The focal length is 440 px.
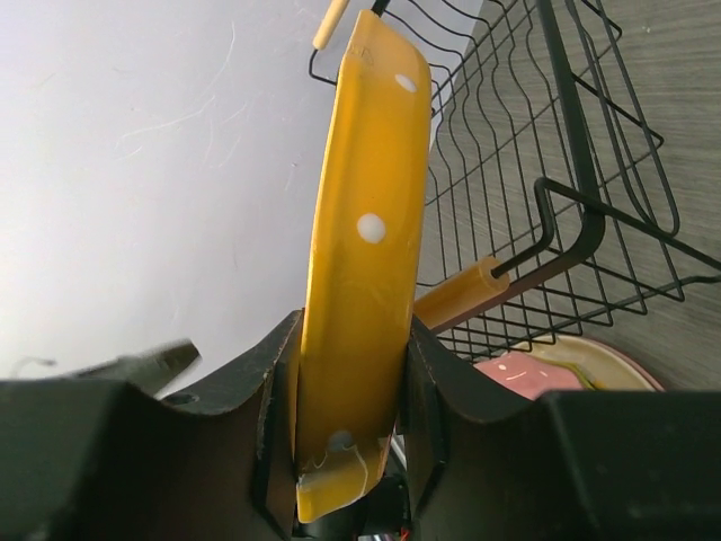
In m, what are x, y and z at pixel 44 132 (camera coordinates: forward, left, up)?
(0.530, 0.386, 0.167)

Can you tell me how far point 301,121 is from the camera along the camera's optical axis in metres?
0.63

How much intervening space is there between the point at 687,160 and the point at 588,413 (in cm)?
37.3

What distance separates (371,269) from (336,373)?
0.03 m

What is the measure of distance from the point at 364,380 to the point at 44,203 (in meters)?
0.61

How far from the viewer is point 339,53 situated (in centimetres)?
61.6

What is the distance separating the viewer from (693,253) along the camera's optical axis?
27.5 centimetres

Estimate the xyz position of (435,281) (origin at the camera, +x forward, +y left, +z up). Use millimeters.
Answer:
(567, -94, -14)

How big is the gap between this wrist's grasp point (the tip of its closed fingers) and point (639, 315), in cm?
28.1

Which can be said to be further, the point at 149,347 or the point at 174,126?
the point at 149,347

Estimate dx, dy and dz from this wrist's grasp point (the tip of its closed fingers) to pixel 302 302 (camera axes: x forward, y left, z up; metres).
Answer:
(0.590, 0.097, -0.037)

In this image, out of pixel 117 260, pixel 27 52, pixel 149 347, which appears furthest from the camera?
pixel 149 347

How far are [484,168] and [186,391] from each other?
492 mm

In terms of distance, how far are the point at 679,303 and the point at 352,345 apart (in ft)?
1.00

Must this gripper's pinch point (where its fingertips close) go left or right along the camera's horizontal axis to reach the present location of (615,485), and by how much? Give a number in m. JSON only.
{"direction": "right", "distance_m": 0.021}

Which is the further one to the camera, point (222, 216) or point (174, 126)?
point (222, 216)

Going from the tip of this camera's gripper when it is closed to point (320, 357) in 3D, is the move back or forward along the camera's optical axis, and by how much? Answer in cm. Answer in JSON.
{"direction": "back", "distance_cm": 4.5}

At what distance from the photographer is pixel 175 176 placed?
0.60 metres

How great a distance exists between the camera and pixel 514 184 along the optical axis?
471 mm

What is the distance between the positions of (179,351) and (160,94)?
51.7cm

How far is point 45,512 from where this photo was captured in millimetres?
32

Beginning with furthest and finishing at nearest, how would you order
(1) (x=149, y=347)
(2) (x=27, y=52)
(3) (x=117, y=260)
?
(1) (x=149, y=347), (3) (x=117, y=260), (2) (x=27, y=52)

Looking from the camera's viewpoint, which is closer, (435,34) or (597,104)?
(597,104)

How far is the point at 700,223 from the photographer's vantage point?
30.6 cm

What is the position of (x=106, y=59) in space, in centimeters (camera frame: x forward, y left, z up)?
(52.6, 30.8, 25.4)

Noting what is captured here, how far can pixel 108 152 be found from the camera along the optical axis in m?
0.56

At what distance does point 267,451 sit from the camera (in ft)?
0.28
